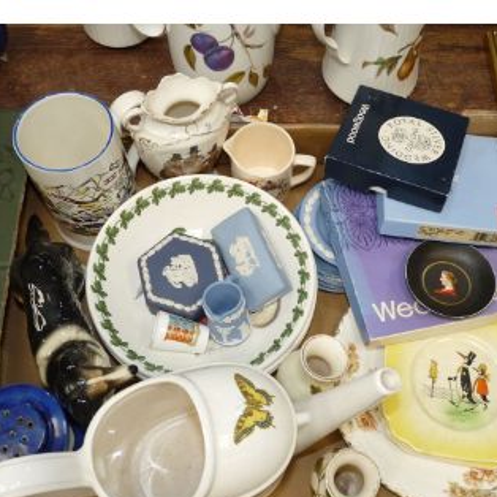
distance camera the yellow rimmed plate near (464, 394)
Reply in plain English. The depth of the yellow rimmed plate near (464, 394) is 92.5 centimeters.
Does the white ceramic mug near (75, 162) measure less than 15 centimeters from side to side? Yes.
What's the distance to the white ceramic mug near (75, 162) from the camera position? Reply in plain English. The white ceramic mug near (75, 162) lies at roughly 93.3 centimeters from the camera.
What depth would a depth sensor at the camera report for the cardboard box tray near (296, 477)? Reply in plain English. From where the picture was taken, the cardboard box tray near (296, 477) is about 91.0 centimeters away.
